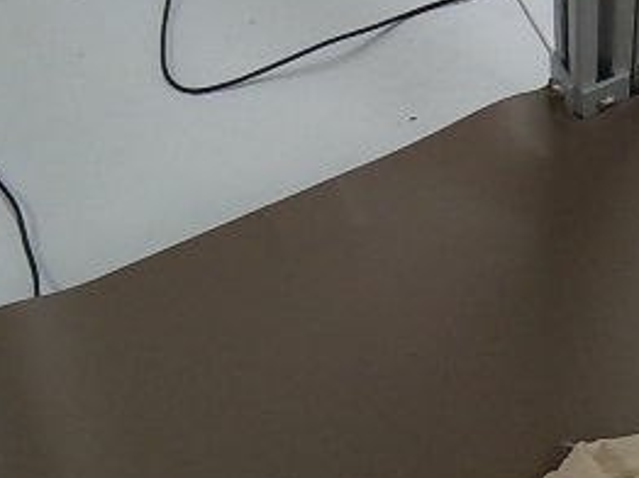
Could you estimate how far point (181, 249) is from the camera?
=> 59.6 centimeters.
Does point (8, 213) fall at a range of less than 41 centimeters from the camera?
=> Nope.
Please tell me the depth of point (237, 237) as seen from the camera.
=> 59.3 centimeters.
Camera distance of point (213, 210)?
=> 73.1 centimeters.
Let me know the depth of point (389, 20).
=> 78.0 centimeters.
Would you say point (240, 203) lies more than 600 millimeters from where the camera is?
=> Yep.
